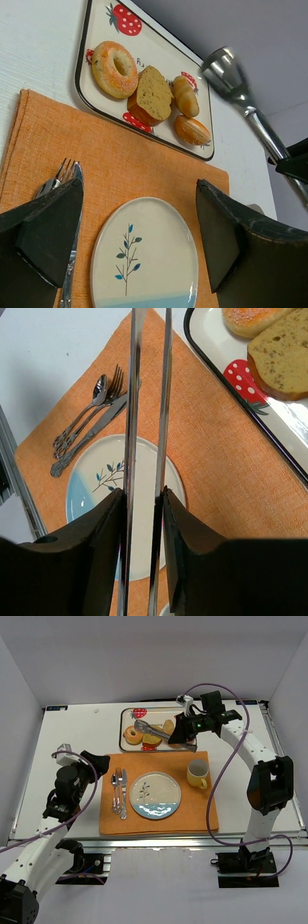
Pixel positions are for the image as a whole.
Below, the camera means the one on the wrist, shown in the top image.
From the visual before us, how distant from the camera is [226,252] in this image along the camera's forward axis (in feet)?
0.29

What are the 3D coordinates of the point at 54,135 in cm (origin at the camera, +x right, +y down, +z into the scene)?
(-12.5, -2.3, 31.2)

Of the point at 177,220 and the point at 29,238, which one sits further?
the point at 177,220

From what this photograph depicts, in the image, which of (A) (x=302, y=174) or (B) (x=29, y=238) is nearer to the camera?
(B) (x=29, y=238)

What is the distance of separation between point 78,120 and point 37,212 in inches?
10.49

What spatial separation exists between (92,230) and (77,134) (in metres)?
0.13

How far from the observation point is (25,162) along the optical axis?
27.7 centimetres

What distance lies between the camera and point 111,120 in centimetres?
39.3

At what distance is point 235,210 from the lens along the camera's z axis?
0.310ft

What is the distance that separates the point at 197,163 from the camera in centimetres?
52.1

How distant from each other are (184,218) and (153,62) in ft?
1.06

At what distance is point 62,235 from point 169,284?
12.60 inches

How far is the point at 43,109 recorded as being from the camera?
30.6cm

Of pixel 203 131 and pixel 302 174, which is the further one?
pixel 203 131

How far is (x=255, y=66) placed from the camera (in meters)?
0.76

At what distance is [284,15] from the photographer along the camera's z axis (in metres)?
0.61

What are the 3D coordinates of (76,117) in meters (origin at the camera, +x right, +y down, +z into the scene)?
(-0.106, -0.049, 0.340)
